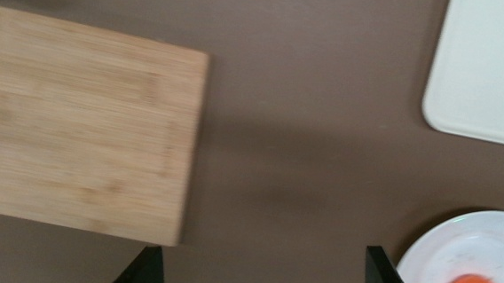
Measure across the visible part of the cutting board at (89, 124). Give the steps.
True size ≈ 23.8 cm
Endpoints: (70, 227), (107, 30)
Apparent size = √((107 − 70)² + (227 − 30)²) = 200 px
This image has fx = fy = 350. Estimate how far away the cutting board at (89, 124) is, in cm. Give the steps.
Depth = focal length × true size / apparent size = 350 × 23.8 / 200 = 41.6 cm
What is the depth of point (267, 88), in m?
0.40
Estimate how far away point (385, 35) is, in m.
0.39
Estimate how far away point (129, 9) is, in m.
0.38
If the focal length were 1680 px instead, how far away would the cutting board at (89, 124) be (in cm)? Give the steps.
Depth = focal length × true size / apparent size = 1680 × 23.8 / 200 = 199.9 cm
